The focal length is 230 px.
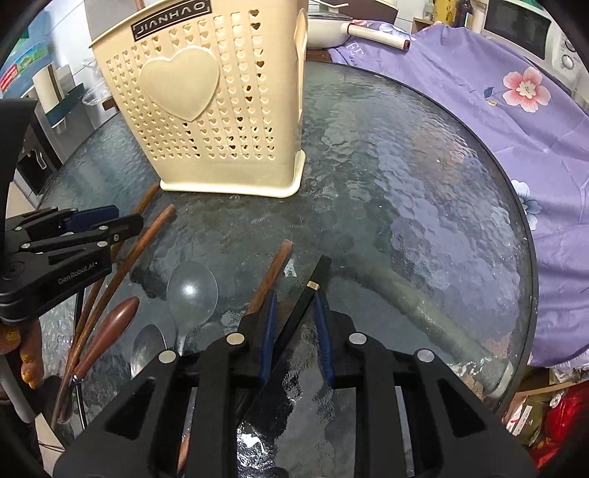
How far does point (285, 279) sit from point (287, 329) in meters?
0.033

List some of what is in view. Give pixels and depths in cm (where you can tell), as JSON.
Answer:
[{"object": "black gold-banded chopstick", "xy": [309, 294], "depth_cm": 13.0}, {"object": "metal spoon", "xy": [149, 349], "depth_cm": 11.2}, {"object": "purple flowered cloth", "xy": [515, 110]}, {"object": "clear spoon", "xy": [191, 291]}, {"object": "brown chopstick", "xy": [271, 279], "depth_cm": 13.8}, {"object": "wooden-handled utensil", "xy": [110, 327], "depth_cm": 9.4}]

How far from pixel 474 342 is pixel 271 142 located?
0.646ft

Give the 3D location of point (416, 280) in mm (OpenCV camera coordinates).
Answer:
(84, 30, 138)

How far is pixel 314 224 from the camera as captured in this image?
0.538 ft

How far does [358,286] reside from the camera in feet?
0.452

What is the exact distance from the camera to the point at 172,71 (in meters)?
0.089

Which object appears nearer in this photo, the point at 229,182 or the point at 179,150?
the point at 179,150

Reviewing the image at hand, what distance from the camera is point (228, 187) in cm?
17.8

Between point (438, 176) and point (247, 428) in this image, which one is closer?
point (247, 428)

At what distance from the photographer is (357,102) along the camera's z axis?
281mm

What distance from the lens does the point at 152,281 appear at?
0.141 meters

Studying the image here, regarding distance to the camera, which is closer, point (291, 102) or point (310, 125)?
point (291, 102)

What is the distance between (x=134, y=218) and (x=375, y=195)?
19.9 centimetres

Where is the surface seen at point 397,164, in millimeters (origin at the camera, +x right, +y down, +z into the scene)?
(103, -72, 201)

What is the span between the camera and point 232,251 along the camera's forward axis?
0.505 ft

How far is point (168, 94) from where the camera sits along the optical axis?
10.3 centimetres

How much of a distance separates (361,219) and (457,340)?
116mm
